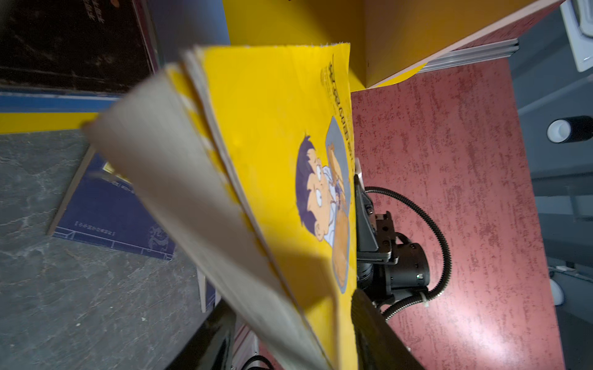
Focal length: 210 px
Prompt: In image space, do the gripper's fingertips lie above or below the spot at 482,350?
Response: above

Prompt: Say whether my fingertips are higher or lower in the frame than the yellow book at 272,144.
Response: lower

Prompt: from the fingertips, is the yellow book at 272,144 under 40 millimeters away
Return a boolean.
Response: false

